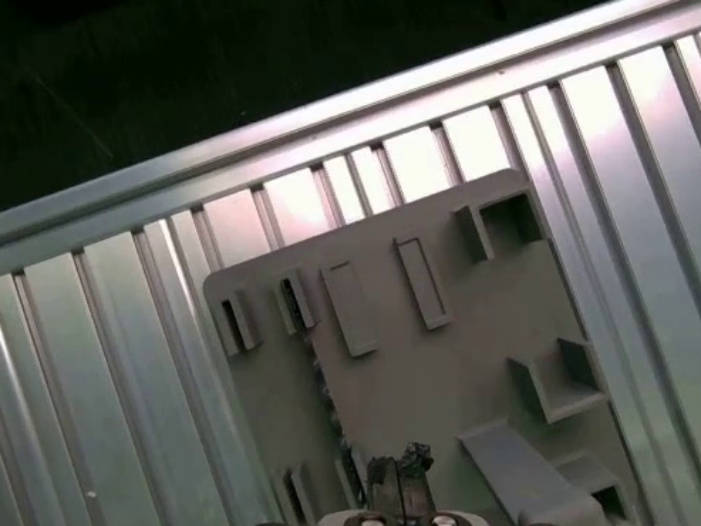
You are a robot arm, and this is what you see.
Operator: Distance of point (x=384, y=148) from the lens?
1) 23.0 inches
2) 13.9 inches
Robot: 2)
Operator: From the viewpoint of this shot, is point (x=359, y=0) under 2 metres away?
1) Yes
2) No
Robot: 1)
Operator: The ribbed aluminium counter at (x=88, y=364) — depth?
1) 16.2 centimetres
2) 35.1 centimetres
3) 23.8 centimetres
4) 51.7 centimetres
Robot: 2)
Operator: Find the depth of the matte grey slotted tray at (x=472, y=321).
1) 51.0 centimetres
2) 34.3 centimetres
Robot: 2)
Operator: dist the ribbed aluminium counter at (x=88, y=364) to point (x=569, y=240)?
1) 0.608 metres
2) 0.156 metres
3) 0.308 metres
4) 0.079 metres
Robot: 3)
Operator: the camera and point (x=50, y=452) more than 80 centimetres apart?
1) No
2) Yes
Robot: 1)
